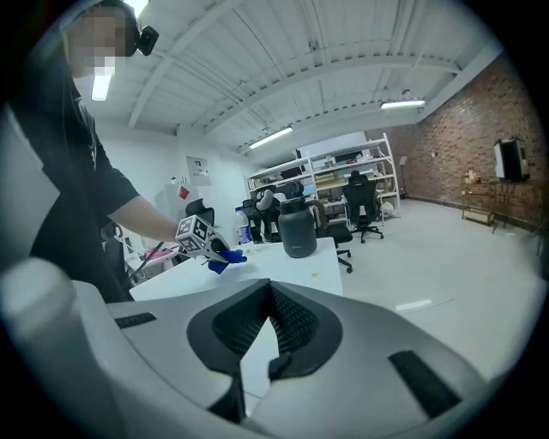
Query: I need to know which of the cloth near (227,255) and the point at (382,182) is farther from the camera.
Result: the point at (382,182)
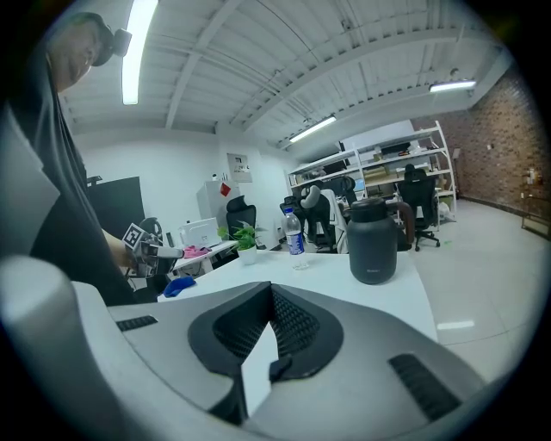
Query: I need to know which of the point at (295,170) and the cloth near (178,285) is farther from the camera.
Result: the point at (295,170)
